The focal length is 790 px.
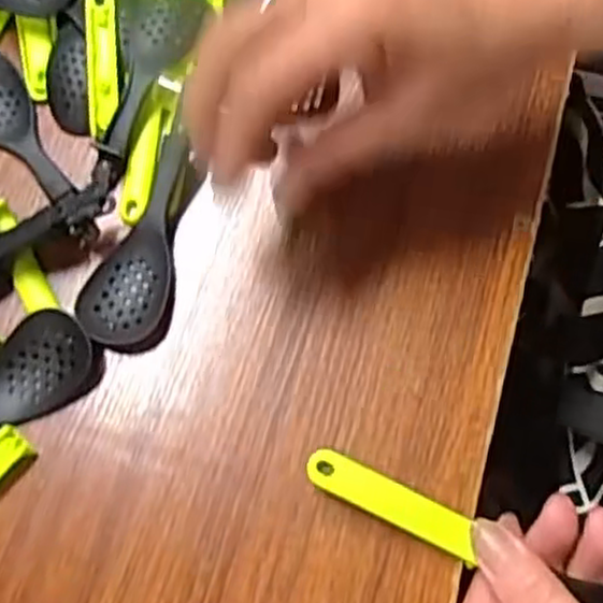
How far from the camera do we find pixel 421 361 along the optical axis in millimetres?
357

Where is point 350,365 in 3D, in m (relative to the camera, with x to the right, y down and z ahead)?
(0.022, 0.028, 0.359)

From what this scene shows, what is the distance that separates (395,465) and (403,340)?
0.055 meters

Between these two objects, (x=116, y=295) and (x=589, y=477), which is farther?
(x=589, y=477)

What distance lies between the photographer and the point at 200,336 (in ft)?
1.209

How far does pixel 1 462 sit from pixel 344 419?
0.149 m

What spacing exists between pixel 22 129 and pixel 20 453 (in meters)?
0.164

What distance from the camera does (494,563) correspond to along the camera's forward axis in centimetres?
31.4

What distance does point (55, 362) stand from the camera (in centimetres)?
36.4

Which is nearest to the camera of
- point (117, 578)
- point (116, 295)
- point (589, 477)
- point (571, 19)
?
point (571, 19)

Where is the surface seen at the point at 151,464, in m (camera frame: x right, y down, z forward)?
(-0.064, 0.069, 0.348)

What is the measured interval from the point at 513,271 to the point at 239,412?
14.0 centimetres

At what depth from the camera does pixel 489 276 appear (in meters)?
0.366

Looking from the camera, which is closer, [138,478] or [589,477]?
[138,478]

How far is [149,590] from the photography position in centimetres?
33.8

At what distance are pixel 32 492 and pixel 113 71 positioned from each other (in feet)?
0.667

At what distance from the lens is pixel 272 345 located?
36.5cm

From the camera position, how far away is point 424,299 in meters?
0.367

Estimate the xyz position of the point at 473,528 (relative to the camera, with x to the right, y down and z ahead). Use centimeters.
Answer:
(6.8, 8.8, 32.2)

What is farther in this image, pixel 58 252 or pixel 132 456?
pixel 58 252

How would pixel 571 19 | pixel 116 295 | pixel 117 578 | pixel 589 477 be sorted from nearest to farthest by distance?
pixel 571 19 → pixel 117 578 → pixel 116 295 → pixel 589 477

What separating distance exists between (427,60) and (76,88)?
19.9 cm

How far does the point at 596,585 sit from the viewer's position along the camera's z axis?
12.84 inches
